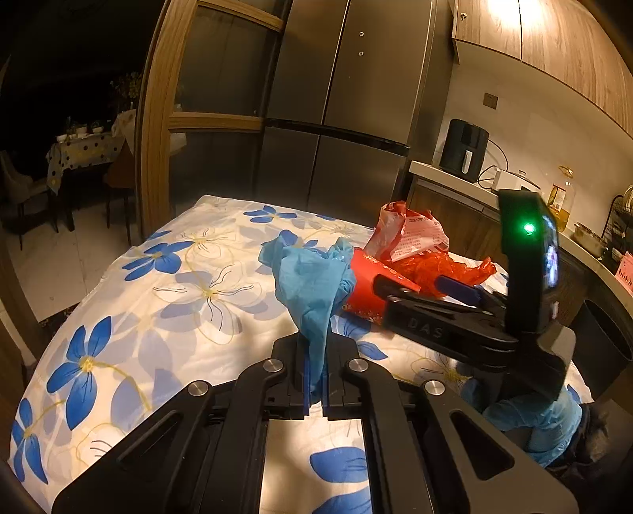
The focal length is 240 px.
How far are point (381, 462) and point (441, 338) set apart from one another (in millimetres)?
95

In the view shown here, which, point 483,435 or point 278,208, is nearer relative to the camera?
point 483,435

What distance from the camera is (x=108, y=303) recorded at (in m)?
0.174

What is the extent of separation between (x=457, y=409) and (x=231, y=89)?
4.366ft

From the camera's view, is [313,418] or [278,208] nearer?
[313,418]

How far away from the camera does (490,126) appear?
3.240ft

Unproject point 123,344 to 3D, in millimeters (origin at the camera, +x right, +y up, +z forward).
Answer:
(-154, -69, 143)

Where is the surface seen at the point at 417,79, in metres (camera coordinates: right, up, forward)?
(0.360, 0.626, 0.628)

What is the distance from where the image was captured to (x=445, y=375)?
0.637 feet

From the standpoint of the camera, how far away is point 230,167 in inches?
46.22

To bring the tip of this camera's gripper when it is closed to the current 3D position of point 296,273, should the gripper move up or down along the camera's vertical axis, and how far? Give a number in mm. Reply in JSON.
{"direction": "up", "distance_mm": 27}

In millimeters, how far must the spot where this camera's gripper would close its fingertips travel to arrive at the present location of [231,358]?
84

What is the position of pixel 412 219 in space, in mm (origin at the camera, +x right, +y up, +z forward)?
(128, 51, 301)

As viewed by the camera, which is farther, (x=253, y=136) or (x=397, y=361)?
(x=253, y=136)

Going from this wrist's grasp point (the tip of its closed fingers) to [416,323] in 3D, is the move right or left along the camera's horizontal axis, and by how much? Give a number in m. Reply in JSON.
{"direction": "right", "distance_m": 0.059}

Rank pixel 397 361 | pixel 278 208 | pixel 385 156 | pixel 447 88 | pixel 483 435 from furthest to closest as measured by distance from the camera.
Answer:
pixel 447 88
pixel 385 156
pixel 278 208
pixel 397 361
pixel 483 435

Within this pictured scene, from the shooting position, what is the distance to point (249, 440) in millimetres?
44

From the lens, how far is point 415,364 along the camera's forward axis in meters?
0.203

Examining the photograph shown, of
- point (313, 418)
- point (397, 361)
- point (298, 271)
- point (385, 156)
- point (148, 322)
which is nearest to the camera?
point (298, 271)

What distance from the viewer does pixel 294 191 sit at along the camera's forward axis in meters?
1.088

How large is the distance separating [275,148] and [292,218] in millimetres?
784

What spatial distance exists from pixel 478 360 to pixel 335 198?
3.055 ft

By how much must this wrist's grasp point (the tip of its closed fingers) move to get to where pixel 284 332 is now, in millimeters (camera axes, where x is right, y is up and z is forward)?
(-26, -30, 77)

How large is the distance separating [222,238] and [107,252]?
1455 millimetres

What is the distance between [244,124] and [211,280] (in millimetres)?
1071

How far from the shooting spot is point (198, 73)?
74.2 centimetres

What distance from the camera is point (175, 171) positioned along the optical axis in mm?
924
